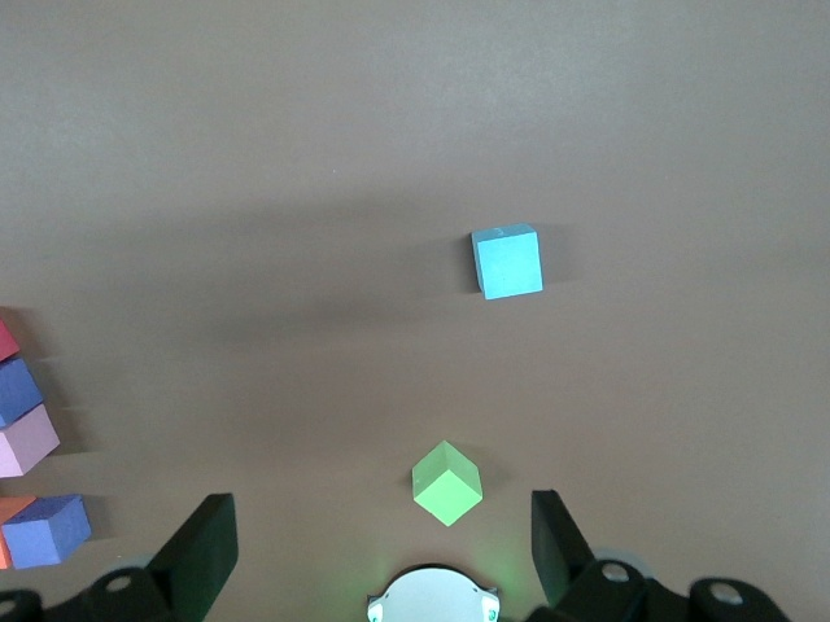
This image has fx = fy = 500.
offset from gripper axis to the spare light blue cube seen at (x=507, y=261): 10.2 centimeters right; 7.2 centimeters up
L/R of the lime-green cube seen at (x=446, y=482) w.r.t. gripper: right
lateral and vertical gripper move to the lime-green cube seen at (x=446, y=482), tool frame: 4.8 centimeters right; 18.6 centimeters down
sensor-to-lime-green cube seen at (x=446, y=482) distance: 58.4 centimeters
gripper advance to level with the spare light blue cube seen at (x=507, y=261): 33.9 centimeters
